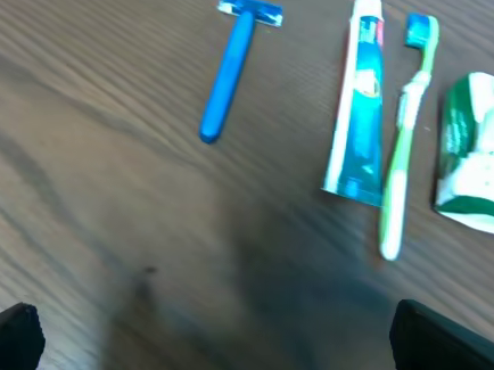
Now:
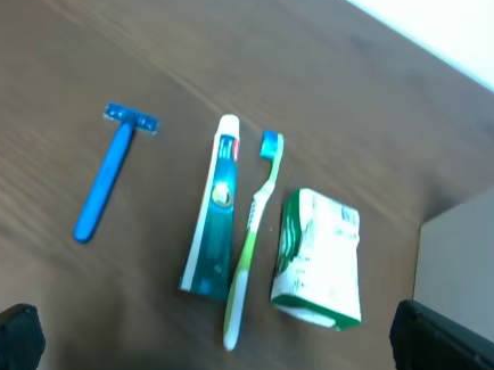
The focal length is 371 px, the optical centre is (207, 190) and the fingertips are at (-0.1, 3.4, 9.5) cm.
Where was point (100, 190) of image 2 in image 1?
[224, 85]
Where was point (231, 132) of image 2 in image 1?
[373, 13]
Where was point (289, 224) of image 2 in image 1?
[456, 118]
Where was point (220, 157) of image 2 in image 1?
[362, 42]
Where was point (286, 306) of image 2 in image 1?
[458, 213]
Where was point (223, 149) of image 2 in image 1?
[365, 33]
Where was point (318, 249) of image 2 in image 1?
out of view
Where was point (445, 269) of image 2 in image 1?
out of view
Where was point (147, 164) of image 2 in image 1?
[273, 57]
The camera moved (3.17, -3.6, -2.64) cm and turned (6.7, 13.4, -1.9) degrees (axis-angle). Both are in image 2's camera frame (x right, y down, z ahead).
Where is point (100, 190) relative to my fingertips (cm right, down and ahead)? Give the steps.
Match in image 1: (224, 85)
Lens distortion: small
With the camera's turn undone = (224, 85) rotated by (-6.7, -13.4, 1.9) degrees = (140, 129)
Parallax in y = 129 − 190 = -61 px
Pixels from centre = 129 − 190 = -61 px
Depth = (focal length × move down − pixels from centre × move ahead) ÷ parallax = (371 × (-3.6) − (-61) × (-2.64)) ÷ (-61) = (-1335.6 − 161.04) ÷ (-61) = -1496.64 ÷ (-61) = 24.5 cm
Right of the camera = (x − centre x) × depth ÷ focal length = (100 − 207) × 24.5 ÷ 371 = -7.1 cm
Down from the camera = (y − centre y) × depth ÷ focal length = (190 − 190) × 24.5 ÷ 371 = 0.0 cm
From the fingertips = (right, down, depth) − fingertips = (-7.1, 0.0, 24.5) − (-0.1, 3.4, 9.5) = (-7.0, -3.4, 15.0) cm
Between the fingers? no
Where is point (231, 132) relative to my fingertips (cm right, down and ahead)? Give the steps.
Match in image 1: (373, 13)
Lens distortion: small
With the camera's turn undone = (373, 13) rotated by (-6.7, -13.4, 1.9) degrees = (277, 78)
Parallax in y = 78 − 132 = -54 px
Pixels from centre = 78 − 190 = -112 px
Depth = (focal length × move down − pixels from centre × move ahead) ÷ parallax = (371 × (-3.6) − (-112) × (-2.64)) ÷ (-54) = (-1335.6 − 295.68) ÷ (-54) = -1631.28 ÷ (-54) = 30.2 cm
Right of the camera = (x − centre x) × depth ÷ focal length = (231 − 207) × 30.2 ÷ 371 = 2.0 cm
Down from the camera = (y − centre y) × depth ÷ focal length = (132 − 190) × 30.2 ÷ 371 = -4.7 cm
From the fingertips = (right, down, depth) − fingertips = (2.0, -4.7, 30.2) − (-0.1, 3.4, 9.5) = (2.1, -8.1, 20.7) cm
Between the fingers? no
